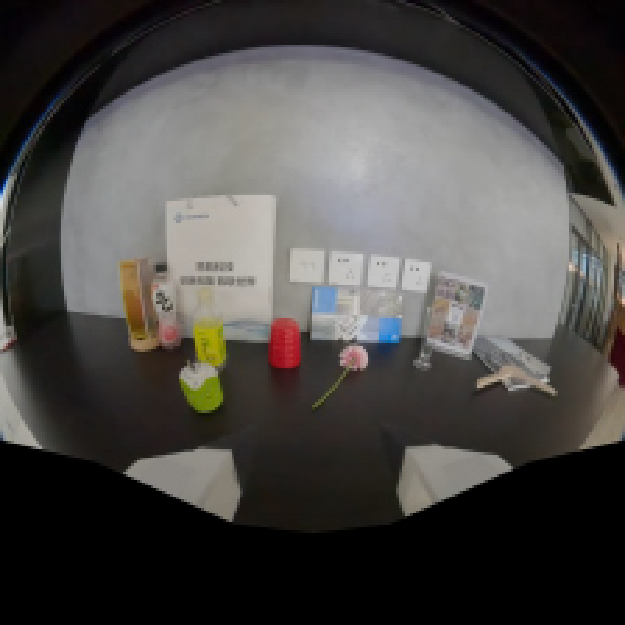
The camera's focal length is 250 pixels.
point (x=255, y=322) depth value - 0.59 m
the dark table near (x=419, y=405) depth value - 0.41 m
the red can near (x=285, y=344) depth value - 0.49 m
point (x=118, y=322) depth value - 0.63 m
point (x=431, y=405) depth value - 0.40 m
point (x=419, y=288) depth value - 0.65 m
